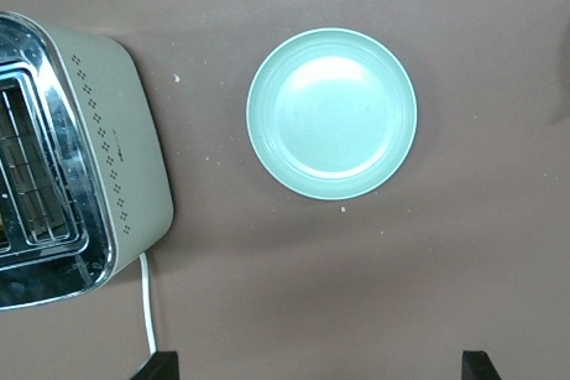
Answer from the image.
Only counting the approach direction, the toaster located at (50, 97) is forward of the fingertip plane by 24 cm.
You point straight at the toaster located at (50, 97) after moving 24 cm to the left and 11 cm up.
